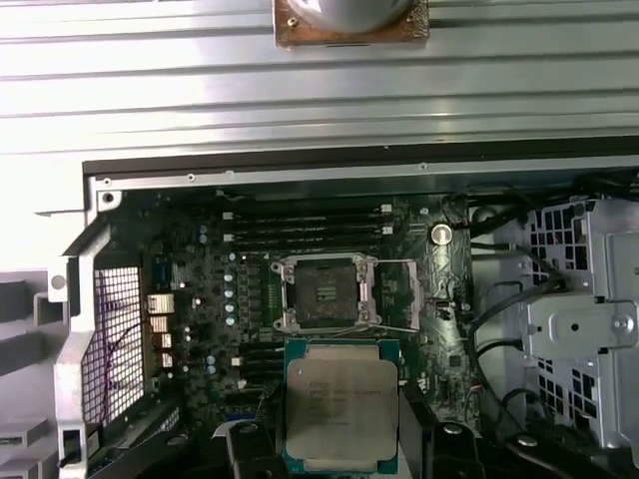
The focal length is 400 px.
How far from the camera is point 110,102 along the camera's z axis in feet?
1.330

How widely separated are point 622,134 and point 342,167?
13.95 inches

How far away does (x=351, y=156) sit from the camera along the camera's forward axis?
9.19 inches

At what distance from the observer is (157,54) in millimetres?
407

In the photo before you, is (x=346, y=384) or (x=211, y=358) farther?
(x=211, y=358)

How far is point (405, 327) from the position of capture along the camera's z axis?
0.381 m

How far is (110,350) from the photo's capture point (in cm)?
28.2

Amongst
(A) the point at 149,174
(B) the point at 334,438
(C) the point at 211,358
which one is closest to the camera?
(B) the point at 334,438

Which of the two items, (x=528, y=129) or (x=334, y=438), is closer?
(x=334, y=438)

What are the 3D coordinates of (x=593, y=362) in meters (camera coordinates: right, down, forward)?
(0.217, 0.094, 0.307)

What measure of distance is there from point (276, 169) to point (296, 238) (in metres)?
0.152

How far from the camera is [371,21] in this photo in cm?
38.7

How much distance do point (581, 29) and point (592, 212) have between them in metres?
0.234

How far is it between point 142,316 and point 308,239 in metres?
0.163

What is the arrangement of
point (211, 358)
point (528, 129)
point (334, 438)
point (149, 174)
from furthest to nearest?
point (528, 129)
point (211, 358)
point (149, 174)
point (334, 438)

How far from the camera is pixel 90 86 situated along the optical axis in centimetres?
40.6

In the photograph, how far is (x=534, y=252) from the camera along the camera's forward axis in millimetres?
386

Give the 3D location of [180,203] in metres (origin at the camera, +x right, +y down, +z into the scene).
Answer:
(-0.125, -0.037, 0.360)

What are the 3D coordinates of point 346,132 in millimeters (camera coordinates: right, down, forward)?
(30, -114, 407)

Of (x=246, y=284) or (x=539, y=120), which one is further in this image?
(x=539, y=120)

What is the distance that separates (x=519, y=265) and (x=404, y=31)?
265 mm

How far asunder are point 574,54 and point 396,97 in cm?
19.3

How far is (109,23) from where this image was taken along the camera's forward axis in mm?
409
